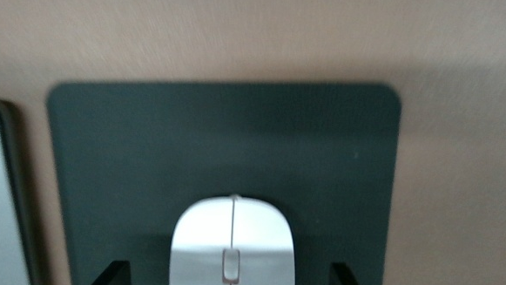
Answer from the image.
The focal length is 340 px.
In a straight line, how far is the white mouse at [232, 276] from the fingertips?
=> about 1 centimeter
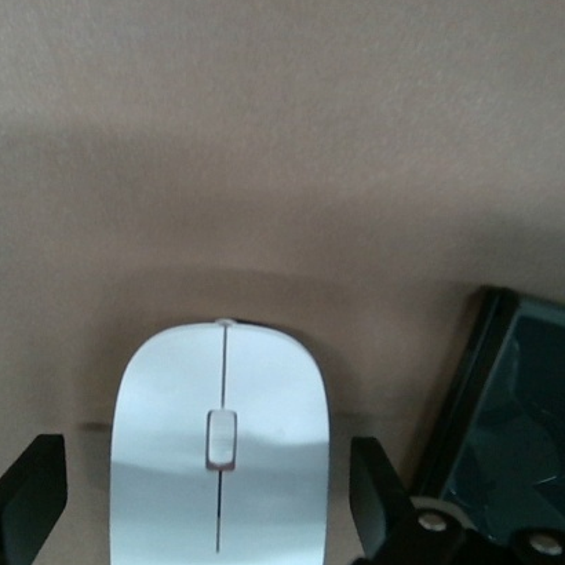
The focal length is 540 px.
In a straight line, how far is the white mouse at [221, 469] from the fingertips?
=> about 4 centimeters
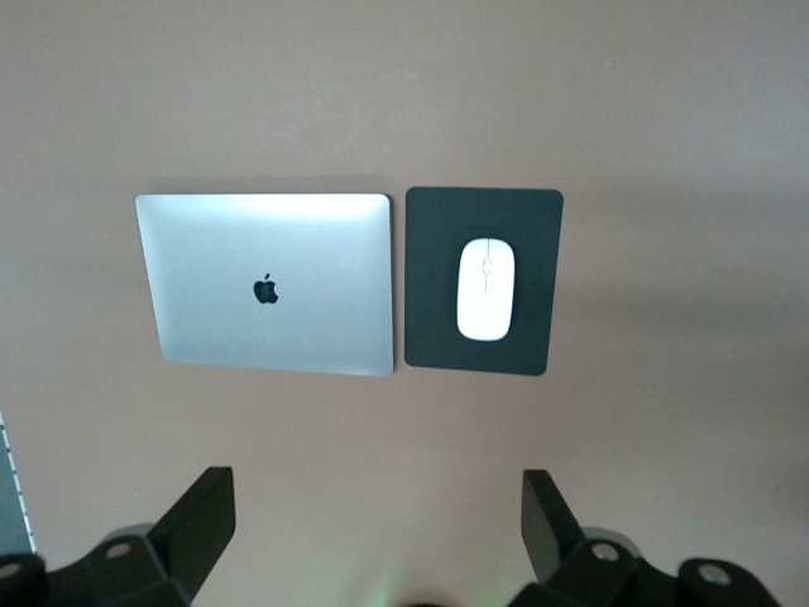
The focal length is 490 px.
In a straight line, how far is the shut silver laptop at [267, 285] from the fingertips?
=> about 45 centimeters
